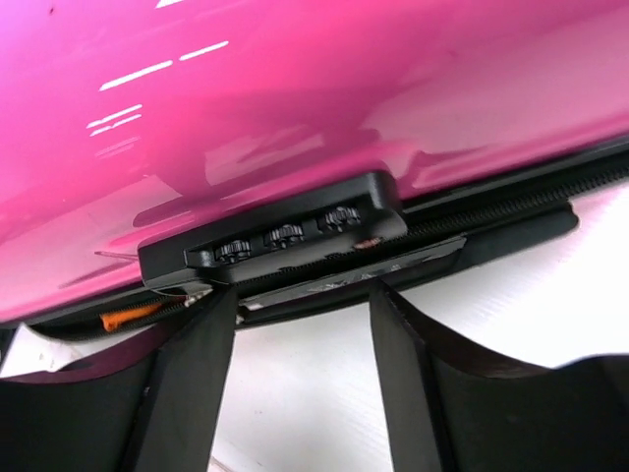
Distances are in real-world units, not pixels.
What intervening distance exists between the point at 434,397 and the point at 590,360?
0.04 meters

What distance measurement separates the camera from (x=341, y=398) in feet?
0.89

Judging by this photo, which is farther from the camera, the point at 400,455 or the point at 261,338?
the point at 261,338

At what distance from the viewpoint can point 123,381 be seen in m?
0.06

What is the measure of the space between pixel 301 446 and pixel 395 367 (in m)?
0.21

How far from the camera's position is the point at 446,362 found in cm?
7.2

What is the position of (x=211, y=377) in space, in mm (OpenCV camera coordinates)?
(-30, 40, 112)

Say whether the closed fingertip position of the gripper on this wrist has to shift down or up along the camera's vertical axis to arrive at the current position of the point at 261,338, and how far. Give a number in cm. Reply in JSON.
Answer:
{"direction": "down", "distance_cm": 5.8}

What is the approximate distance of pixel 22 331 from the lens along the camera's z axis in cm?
40.0

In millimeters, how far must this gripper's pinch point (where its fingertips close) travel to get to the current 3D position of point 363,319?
136

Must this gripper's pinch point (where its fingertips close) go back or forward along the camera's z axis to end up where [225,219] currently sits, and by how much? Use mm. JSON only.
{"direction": "back", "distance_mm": 33}

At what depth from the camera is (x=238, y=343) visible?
1.010 feet

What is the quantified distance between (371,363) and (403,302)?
16.3 centimetres

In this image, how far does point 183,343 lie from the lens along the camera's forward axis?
0.294 feet

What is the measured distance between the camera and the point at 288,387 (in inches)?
11.25

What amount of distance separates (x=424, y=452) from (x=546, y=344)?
0.640 ft

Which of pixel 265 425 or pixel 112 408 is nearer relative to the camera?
pixel 112 408

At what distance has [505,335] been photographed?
0.24 metres

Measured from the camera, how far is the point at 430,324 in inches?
3.86

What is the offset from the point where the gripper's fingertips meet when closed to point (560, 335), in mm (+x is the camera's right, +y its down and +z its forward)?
(150, 38, 80)

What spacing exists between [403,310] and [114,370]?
73mm

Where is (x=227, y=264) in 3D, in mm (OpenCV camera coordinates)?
(-26, 7, 115)

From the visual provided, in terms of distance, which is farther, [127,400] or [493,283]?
[493,283]

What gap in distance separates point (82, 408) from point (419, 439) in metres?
0.06

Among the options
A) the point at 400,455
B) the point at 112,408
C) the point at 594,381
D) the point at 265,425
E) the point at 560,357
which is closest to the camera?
the point at 594,381

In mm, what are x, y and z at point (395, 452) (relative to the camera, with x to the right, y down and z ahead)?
(22, 59, 106)

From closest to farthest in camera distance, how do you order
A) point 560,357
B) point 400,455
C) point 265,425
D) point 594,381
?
point 594,381 < point 400,455 < point 560,357 < point 265,425
